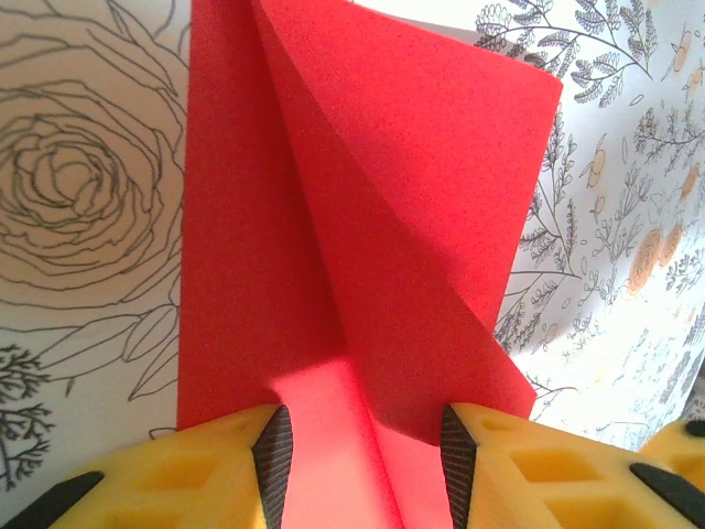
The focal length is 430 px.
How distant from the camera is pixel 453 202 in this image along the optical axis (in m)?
0.106

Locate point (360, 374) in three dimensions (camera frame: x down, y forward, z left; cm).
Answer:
(2.5, 10.0, -0.1)

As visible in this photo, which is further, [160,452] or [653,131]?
[653,131]

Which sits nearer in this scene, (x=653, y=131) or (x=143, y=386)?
(x=143, y=386)

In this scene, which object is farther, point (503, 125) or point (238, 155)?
point (503, 125)

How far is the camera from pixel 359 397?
0.349 feet

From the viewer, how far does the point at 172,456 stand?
0.069 metres

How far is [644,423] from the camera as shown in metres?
0.391

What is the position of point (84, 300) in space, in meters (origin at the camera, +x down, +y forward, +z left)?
(0.005, 0.062, 0.039)

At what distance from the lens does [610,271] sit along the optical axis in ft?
0.659

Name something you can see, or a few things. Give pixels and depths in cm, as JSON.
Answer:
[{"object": "paper", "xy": [364, 220], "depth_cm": 8.6}]

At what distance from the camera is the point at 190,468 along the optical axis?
70 mm

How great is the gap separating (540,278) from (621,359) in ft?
0.517

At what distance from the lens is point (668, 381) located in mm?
397

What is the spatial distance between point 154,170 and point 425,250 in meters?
0.064

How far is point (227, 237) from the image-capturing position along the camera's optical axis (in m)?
0.073

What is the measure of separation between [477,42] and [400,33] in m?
0.025

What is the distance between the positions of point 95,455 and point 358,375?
54 mm
